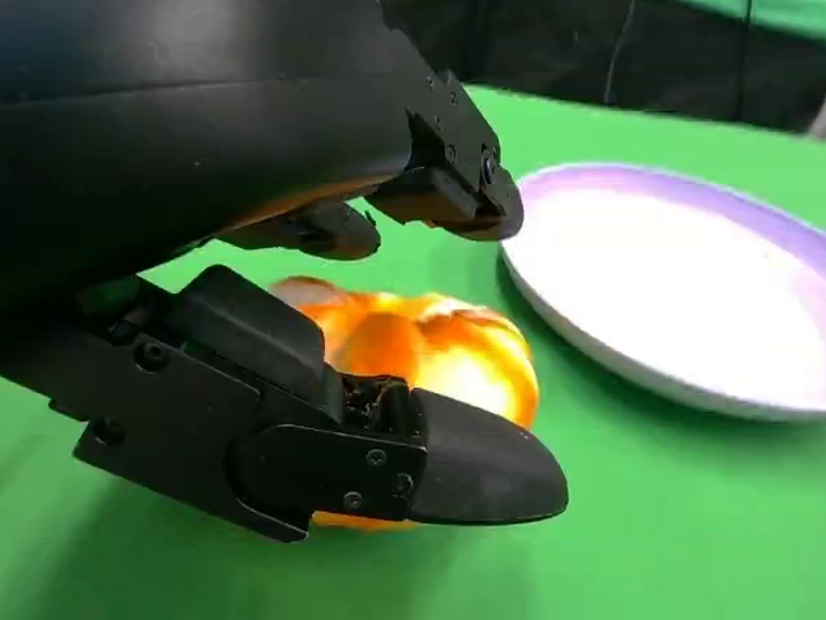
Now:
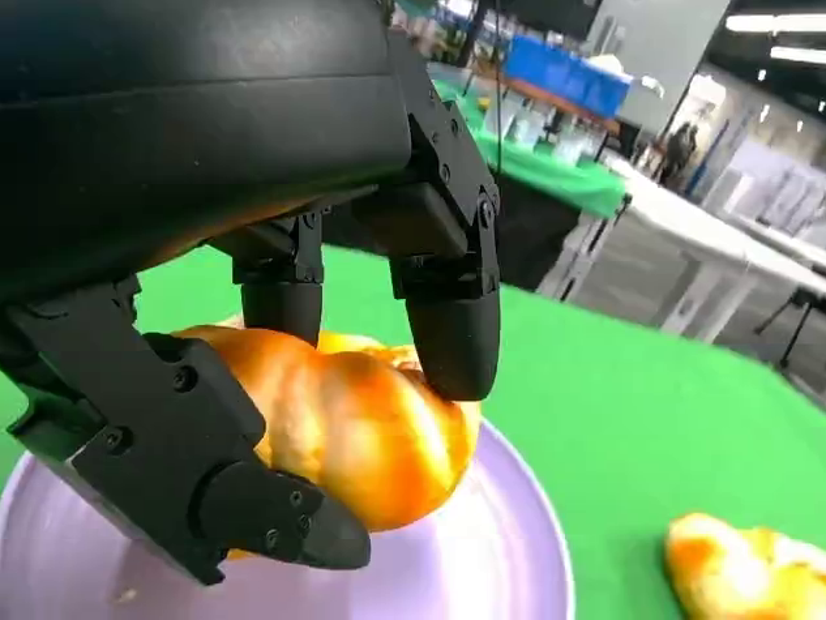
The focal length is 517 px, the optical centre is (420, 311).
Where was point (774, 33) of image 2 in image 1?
out of view
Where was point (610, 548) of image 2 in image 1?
out of view
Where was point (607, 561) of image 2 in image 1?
out of view
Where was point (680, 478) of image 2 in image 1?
out of view
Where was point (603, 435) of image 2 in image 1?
out of view
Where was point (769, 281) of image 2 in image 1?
out of view
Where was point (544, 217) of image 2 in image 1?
[807, 65]
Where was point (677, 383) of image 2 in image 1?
out of view
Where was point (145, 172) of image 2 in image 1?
on the gripper
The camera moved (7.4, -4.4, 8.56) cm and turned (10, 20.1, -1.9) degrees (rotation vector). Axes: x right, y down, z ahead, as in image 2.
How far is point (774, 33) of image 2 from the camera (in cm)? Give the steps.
Same point in image 1: out of view, so can't triangulate
Depth by eye ≈ 436.9 cm
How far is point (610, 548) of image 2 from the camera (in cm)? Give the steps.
Same point in image 1: out of view, so can't triangulate
Depth by eye ≈ 25.0 cm
